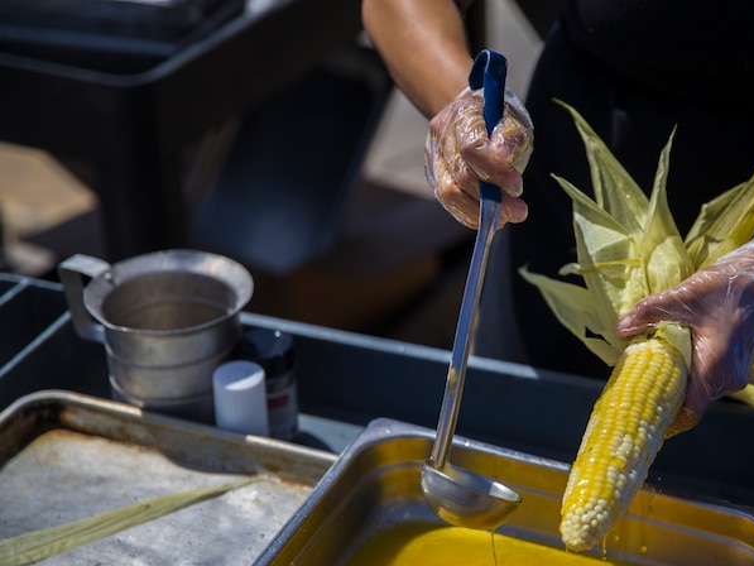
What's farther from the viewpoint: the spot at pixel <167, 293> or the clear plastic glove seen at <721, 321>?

The spot at pixel <167, 293>

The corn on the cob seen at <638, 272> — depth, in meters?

About 1.199 m

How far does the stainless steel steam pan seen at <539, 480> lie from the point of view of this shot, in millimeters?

About 1173 mm

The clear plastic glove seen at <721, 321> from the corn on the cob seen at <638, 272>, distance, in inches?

About 4.2 in

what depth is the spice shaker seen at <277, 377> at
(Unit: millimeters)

About 1275 mm

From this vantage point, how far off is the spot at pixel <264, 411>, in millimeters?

About 1264 mm

